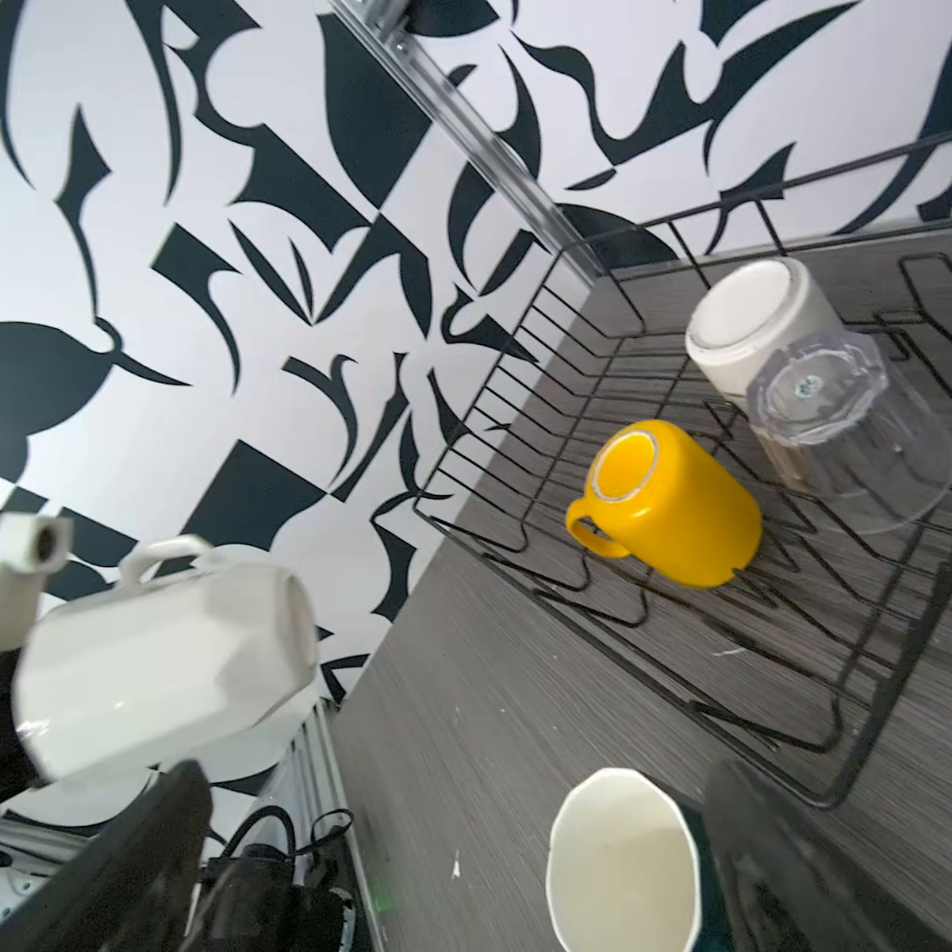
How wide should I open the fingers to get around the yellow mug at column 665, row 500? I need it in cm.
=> The real width of the yellow mug at column 665, row 500 is roughly 7.8cm.
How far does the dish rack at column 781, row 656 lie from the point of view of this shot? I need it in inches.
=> The dish rack at column 781, row 656 sits 13.3in from the camera.
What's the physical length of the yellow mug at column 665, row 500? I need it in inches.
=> Judging from the image, the yellow mug at column 665, row 500 is about 4.9in long.
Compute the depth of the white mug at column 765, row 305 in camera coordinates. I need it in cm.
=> The depth of the white mug at column 765, row 305 is 33.8cm.
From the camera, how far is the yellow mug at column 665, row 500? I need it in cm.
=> From where the picture was taken, the yellow mug at column 665, row 500 is about 32.4cm away.
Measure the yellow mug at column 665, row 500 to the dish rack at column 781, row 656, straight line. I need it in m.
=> The 3D distance between the yellow mug at column 665, row 500 and the dish rack at column 781, row 656 comes to 0.124m.
